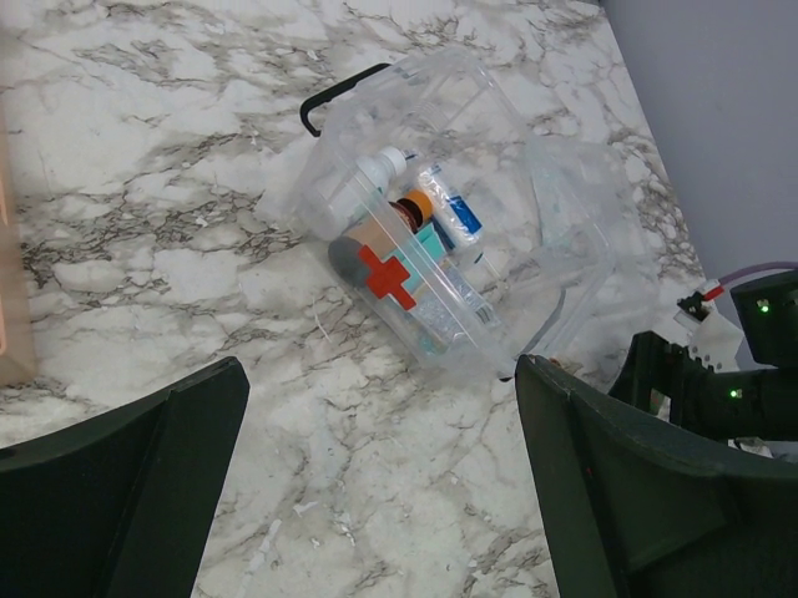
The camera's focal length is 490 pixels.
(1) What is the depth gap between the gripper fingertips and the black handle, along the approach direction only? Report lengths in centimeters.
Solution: 25.9
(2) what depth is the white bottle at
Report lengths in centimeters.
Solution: 33.8
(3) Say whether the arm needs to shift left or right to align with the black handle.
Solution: left
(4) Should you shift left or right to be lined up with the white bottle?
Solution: left
